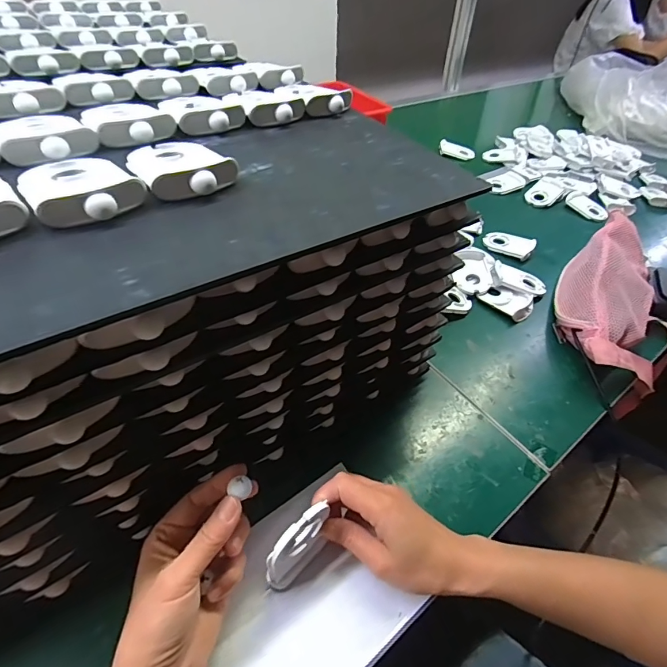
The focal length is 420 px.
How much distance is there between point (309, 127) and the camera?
0.396 meters

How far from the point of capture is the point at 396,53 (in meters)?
1.285

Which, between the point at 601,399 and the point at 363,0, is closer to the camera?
the point at 601,399

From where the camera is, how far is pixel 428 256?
35.4 cm

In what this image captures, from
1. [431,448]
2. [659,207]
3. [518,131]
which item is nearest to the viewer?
[431,448]

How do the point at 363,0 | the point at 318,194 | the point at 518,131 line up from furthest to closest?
the point at 363,0, the point at 518,131, the point at 318,194

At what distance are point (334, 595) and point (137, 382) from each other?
22.8 centimetres

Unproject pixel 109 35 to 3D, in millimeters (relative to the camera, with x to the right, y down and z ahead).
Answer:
(-265, -362, 524)

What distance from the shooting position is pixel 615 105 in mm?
967

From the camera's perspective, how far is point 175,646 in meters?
0.270

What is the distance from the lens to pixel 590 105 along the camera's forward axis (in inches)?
41.31

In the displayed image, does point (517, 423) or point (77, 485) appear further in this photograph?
point (517, 423)

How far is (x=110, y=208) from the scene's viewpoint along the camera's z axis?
258 millimetres

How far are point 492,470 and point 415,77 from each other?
132.1 cm

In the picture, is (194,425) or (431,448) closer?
(194,425)

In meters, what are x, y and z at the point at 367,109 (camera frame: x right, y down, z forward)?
(0.082, -0.502, 0.906)

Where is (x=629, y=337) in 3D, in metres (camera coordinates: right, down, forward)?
(0.385, 0.005, 0.495)

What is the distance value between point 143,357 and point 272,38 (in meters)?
1.362

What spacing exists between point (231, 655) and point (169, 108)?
0.444m

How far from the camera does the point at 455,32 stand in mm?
1133

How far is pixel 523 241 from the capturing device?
662 mm

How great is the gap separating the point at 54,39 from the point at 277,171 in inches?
15.34

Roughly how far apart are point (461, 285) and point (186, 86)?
0.414 metres
